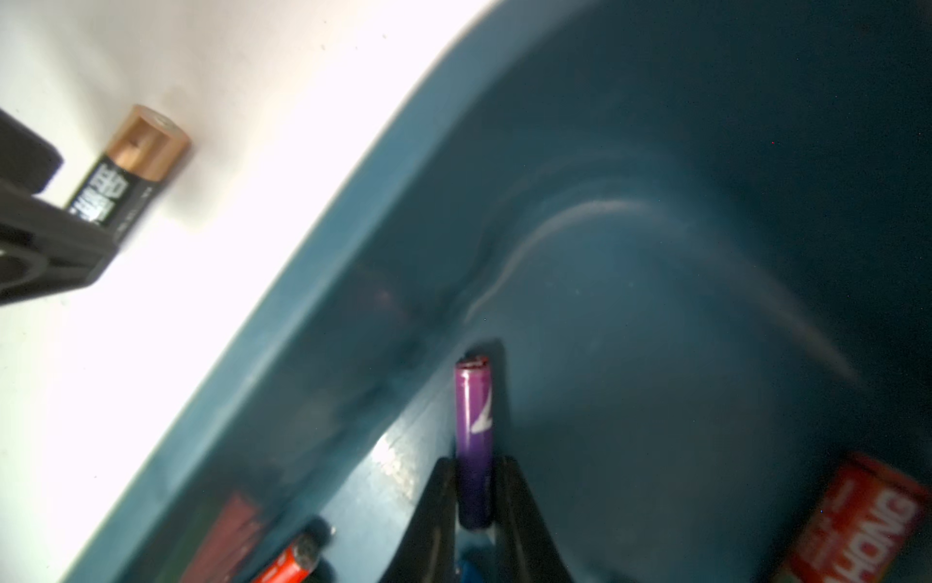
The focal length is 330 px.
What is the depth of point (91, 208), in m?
0.097
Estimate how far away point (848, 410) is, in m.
0.084
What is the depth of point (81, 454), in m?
0.114
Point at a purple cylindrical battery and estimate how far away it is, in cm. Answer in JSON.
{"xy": [474, 373], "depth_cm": 8.6}
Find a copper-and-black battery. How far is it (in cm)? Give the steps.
Pixel: (118, 189)
Edge pixels: (95, 224), (167, 118)
Apparent size = sqrt((167 - 95)**2 + (224 - 118)**2) = 128 px
Physical size ~ 3.7 cm
Depth = focal length * physical size / apparent size = 330 * 3.7 / 128 = 9.5 cm
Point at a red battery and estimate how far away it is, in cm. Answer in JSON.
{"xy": [846, 561], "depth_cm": 7.7}
